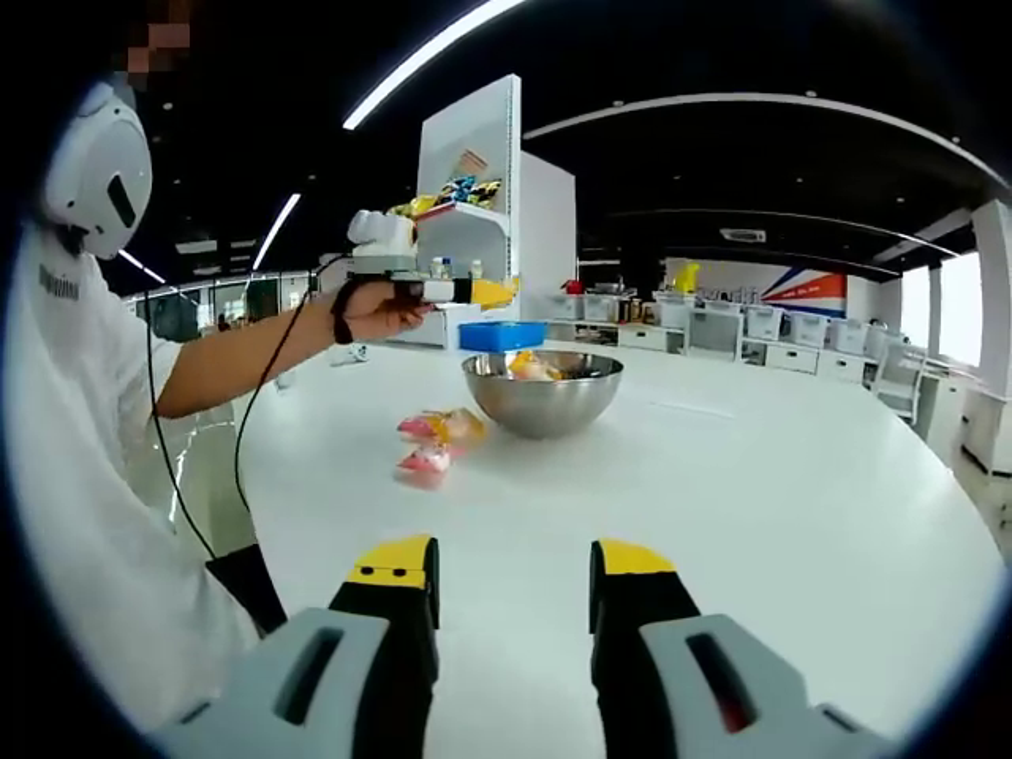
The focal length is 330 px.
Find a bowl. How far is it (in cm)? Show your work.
Position in the image: (535, 410)
Endpoints: (473, 395), (614, 395)
Span in the image = 614 − 473 = 141 px
Actual span ≈ 15.6 cm
Distance = focal length × actual span ÷ span in the image = 330 × 15.6 ÷ 141 = 36.5 cm
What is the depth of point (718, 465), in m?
0.317
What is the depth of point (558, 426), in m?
0.359
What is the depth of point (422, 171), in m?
1.570
